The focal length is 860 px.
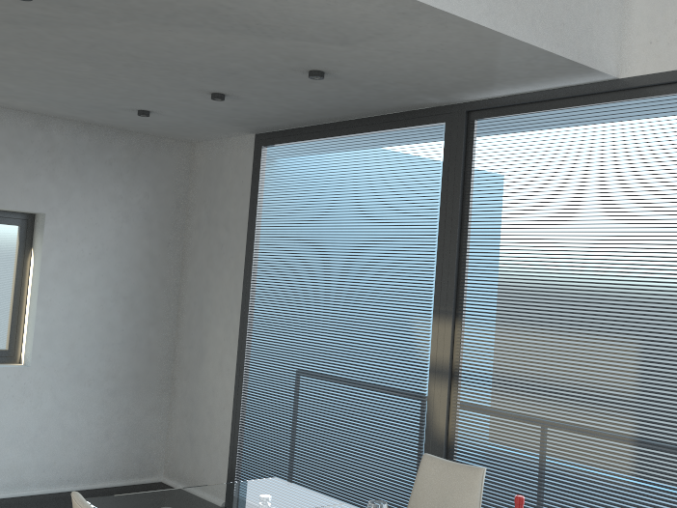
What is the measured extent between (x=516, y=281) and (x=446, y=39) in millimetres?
1405

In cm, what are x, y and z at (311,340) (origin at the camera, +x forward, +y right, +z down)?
(556, -17, 56)

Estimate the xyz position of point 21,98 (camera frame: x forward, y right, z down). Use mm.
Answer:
(5588, -2076, -1015)

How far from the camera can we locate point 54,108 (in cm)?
585

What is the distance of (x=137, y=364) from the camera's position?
6693mm

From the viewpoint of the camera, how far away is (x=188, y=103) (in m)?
5.34

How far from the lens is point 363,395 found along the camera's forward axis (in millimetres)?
5144

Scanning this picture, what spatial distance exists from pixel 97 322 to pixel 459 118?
3288 mm

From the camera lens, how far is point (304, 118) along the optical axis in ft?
18.1

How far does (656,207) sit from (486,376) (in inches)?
50.0

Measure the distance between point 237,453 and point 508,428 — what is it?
2.41 meters

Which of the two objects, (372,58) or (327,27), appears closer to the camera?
(327,27)

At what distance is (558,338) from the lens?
4.13 metres

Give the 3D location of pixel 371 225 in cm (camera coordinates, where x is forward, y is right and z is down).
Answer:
(522, 20, -17)

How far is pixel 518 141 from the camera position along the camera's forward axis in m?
4.44

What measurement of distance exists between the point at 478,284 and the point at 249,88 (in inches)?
65.7

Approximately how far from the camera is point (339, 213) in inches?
216

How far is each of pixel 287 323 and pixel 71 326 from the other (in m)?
1.71

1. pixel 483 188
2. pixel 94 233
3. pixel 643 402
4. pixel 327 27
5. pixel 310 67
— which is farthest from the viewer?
pixel 94 233

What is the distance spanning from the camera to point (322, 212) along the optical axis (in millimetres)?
5614

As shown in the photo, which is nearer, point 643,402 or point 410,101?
point 643,402

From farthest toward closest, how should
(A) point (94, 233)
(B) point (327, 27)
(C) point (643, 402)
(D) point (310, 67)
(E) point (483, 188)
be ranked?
(A) point (94, 233) > (E) point (483, 188) > (D) point (310, 67) > (C) point (643, 402) > (B) point (327, 27)

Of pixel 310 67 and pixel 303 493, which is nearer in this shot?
pixel 303 493
